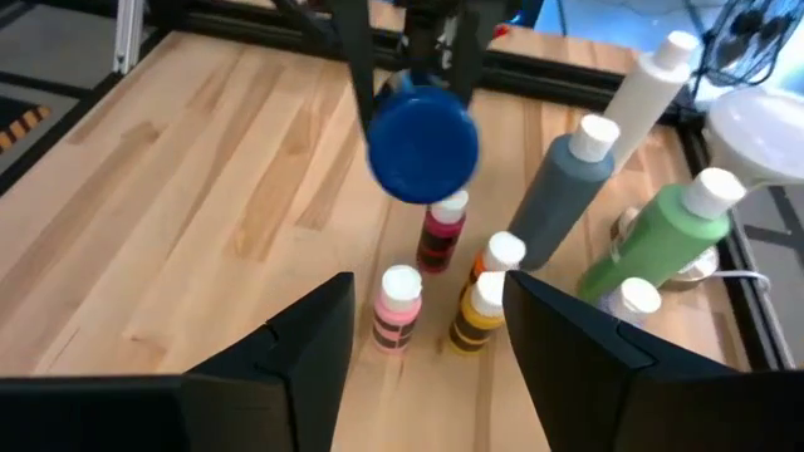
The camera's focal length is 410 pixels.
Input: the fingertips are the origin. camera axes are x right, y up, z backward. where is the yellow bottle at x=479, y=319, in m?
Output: [0.046, -0.051, -0.183]
